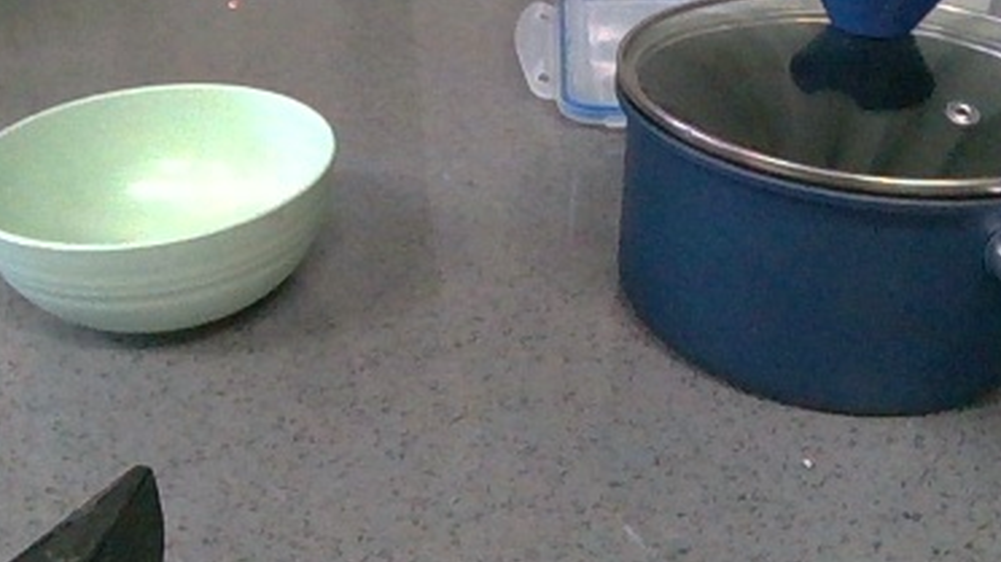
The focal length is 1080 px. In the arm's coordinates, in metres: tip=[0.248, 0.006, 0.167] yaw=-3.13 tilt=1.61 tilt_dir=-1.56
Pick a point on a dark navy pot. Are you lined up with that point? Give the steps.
Dark navy pot: at (870, 205)
Where the gripper would land, going straight down: below the picture
Offset right in the picture ~ 0.093 m
Offset up in the picture ~ 0.188 m
Picture right, in the arm's axes = (cos(yaw), sin(yaw)) = (cos(-3.13), sin(-3.13)) = (-1.000, -0.012)
Picture up, in the arm's axes = (-sin(yaw), cos(yaw)) = (0.012, -1.000)
Move = offset right * picture right + offset up * picture up = 0.093 * (-1.000, -0.012) + 0.188 * (0.012, -1.000) = (-0.091, -0.189) m
Target = tip + move = (0.248, 0.006) + (-0.091, -0.189) = (0.157, -0.183) m
Length of the move = sqrt((-0.091)**2 + (-0.189)**2) = 0.210 m
Lined up (within 0.02 m)? 0.210 >= 0.02, so no
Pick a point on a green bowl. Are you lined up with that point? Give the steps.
Green bowl: at (146, 205)
Where the gripper would land, going straight down: below the picture
Offset right in the picture ~ -0.151 m
Offset up in the picture ~ 0.313 m
Picture right, in the arm's axes = (cos(yaw), sin(yaw)) = (cos(-3.13), sin(-3.13)) = (-1.000, -0.012)
Picture up, in the arm's axes = (-sin(yaw), cos(yaw)) = (0.012, -1.000)
Move = offset right * picture right + offset up * picture up = -0.151 * (-1.000, -0.012) + 0.313 * (0.012, -1.000) = (0.155, -0.311) m
Target = tip + move = (0.248, 0.006) + (0.155, -0.311) = (0.403, -0.305) m
Length of the move = sqrt(0.155**2 + (-0.311)**2) = 0.347 m
Lined up (within 0.02 m)? 0.347 >= 0.02, so no
